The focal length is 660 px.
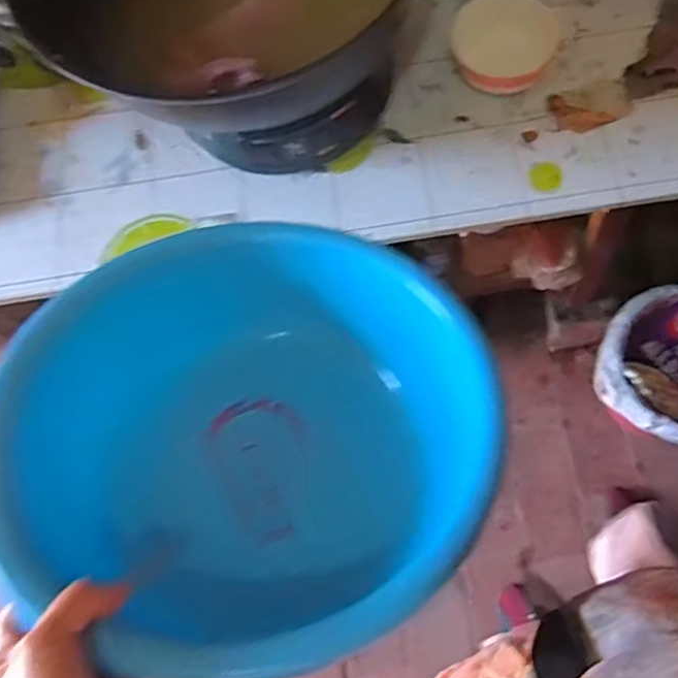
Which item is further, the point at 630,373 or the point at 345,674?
the point at 345,674

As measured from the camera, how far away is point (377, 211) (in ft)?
2.25

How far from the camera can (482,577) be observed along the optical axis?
4.081ft

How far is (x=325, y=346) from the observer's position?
594 mm

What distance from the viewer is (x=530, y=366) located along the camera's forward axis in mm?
1305

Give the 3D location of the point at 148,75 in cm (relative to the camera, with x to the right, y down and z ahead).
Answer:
(-17.9, -25.2, 63.5)

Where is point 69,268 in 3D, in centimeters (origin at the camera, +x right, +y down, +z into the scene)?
(-29.0, -8.1, 76.7)

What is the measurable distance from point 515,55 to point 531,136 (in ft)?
0.35

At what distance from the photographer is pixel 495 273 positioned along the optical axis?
96.7 cm

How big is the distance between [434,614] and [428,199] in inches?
33.89

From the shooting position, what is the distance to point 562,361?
1295mm

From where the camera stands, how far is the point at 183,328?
564mm

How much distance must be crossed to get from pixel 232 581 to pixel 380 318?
0.24 metres

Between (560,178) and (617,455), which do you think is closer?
(560,178)

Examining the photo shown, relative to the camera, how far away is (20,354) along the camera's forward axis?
19.16 inches

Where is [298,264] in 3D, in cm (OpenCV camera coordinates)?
(-3.4, -6.8, 59.1)

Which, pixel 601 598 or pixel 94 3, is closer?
pixel 601 598

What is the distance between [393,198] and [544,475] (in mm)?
802

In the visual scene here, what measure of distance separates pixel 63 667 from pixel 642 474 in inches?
44.73

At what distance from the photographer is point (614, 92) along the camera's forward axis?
27.08 inches

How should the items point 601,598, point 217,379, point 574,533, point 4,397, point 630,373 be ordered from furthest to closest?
point 574,533 > point 630,373 > point 217,379 > point 4,397 > point 601,598

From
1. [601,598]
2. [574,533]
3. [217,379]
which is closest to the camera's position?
[601,598]

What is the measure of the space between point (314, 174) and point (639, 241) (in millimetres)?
846
